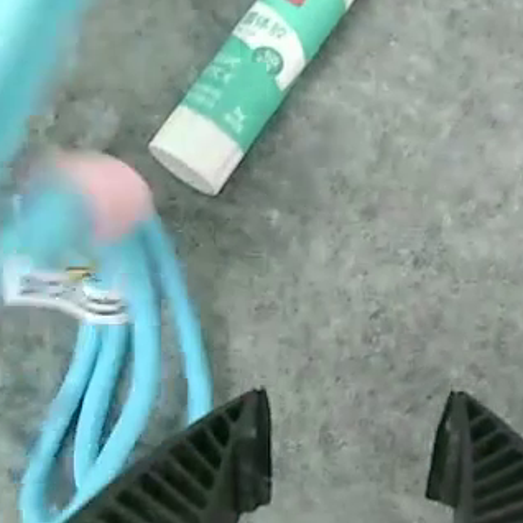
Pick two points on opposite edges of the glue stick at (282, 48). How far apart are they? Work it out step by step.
Physical span ≈ 1.9 cm
Endpoints: (241, 18), (306, 65)
Span in pixels = √((306 - 241)² + (65 - 18)²) = 80 px
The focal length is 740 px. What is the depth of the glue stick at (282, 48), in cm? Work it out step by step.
Distance from the camera = focal length · physical span / span in pixels = 740 · 1.9 / 80 = 17.6 cm
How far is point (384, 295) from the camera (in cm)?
18.8
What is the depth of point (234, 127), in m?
0.17
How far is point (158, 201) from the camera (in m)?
0.19
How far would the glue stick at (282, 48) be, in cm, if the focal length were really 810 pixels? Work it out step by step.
Distance from the camera = focal length · physical span / span in pixels = 810 · 1.9 / 80 = 19.2 cm
